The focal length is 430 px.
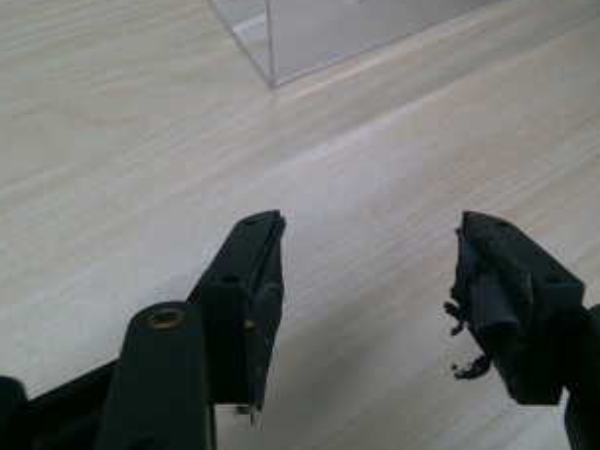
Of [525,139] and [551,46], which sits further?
[551,46]

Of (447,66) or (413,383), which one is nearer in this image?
(413,383)

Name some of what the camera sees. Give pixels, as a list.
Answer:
- clear rack [312,26]

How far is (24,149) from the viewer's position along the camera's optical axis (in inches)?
6.47

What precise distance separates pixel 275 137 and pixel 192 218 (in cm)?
4.5

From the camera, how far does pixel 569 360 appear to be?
2.79 inches

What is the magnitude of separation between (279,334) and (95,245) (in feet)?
0.224

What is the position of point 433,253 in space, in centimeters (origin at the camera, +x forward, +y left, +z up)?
(14.7, -4.7, -1.0)

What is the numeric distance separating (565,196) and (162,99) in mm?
163

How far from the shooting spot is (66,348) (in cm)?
13.4

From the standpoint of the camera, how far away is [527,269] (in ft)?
0.241

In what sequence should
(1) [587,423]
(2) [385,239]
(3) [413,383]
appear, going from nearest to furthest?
(1) [587,423]
(3) [413,383]
(2) [385,239]

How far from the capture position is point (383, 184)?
15.9 cm

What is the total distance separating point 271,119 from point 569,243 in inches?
4.82

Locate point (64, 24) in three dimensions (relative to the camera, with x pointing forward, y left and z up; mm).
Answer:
(193, 101, 87)

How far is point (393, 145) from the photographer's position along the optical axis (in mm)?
167

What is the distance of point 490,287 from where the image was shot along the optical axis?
0.279ft

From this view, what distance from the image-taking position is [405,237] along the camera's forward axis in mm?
150
